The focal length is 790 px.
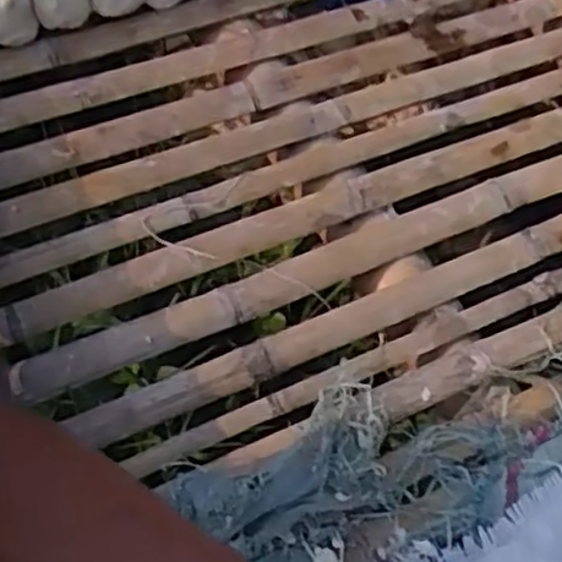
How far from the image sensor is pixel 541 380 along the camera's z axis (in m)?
0.825

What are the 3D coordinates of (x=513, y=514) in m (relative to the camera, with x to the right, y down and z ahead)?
(0.219, 0.221, 0.751)

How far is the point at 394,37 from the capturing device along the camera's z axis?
1.001m

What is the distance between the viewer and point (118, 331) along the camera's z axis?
0.760 m

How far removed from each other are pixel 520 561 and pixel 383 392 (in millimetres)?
198

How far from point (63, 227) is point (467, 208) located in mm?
455

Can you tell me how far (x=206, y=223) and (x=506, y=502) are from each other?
1.330 feet

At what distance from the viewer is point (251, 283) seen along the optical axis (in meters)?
0.817

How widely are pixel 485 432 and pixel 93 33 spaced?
2.002 feet

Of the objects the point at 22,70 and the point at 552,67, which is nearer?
the point at 22,70

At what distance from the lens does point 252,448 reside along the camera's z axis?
2.410 feet

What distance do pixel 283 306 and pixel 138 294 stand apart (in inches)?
5.84

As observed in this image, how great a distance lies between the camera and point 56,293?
75.7 cm

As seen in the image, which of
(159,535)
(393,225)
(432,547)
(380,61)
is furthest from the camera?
(380,61)

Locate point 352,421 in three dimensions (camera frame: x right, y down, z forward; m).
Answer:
(0.066, 0.132, 0.737)

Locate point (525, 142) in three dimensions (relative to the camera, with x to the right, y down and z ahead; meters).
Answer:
(0.296, -0.167, 0.989)

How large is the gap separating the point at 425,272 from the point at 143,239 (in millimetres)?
309

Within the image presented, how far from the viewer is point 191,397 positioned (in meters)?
0.750

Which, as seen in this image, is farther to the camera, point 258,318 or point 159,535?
point 258,318

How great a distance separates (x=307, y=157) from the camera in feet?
2.955

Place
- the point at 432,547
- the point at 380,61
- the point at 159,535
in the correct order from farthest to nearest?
the point at 380,61
the point at 432,547
the point at 159,535

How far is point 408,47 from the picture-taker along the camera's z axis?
0.999 metres
